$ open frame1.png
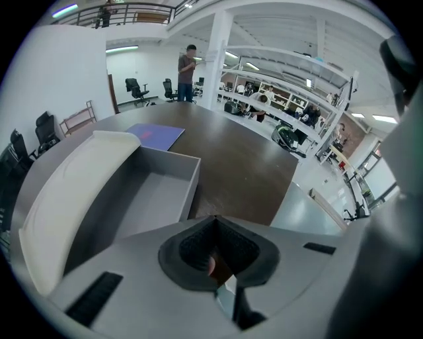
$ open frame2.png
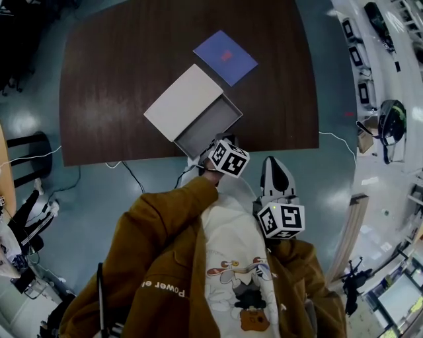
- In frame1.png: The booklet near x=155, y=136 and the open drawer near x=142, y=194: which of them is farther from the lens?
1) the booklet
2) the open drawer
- 1) the booklet
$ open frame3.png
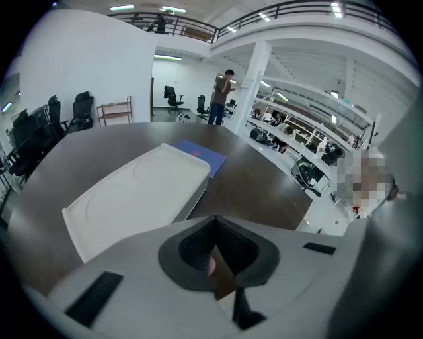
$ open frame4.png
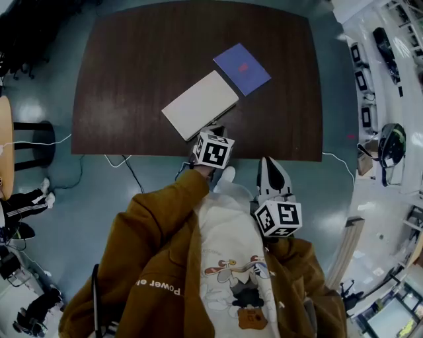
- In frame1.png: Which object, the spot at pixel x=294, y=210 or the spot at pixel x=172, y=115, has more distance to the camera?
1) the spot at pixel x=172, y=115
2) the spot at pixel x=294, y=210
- 2) the spot at pixel x=294, y=210
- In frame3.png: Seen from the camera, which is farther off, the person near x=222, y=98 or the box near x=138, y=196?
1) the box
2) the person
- 2) the person
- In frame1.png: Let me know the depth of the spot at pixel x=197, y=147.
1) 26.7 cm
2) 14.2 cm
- 1) 26.7 cm
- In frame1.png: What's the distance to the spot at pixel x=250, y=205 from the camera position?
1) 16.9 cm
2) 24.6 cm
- 1) 16.9 cm
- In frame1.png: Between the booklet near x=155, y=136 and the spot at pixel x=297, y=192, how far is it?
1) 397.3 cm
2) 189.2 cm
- 2) 189.2 cm
